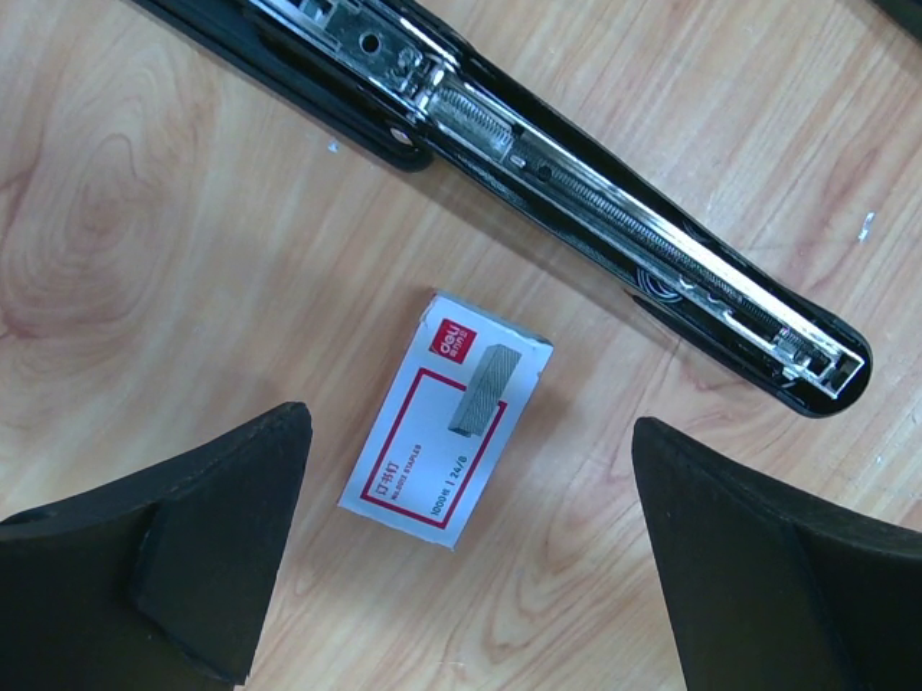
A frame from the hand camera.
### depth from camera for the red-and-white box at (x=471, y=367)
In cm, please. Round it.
16

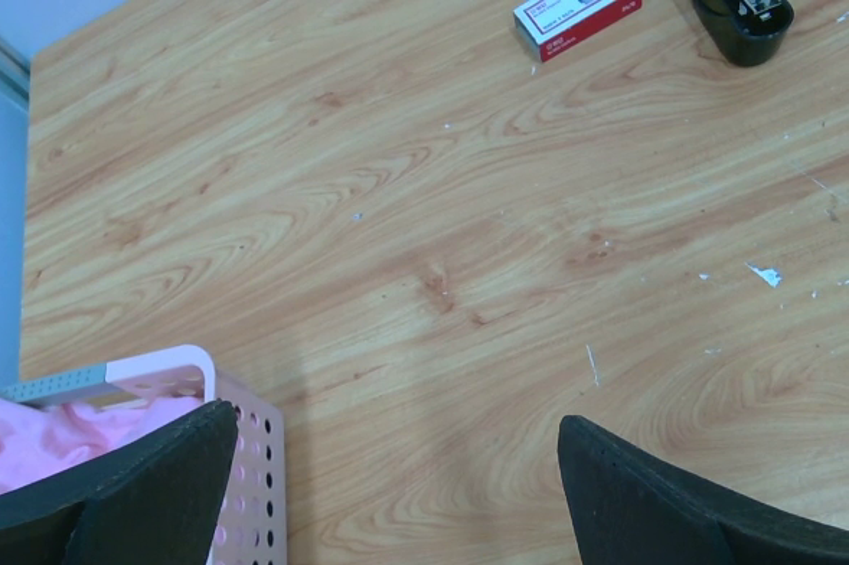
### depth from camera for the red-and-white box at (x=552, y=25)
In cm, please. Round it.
35

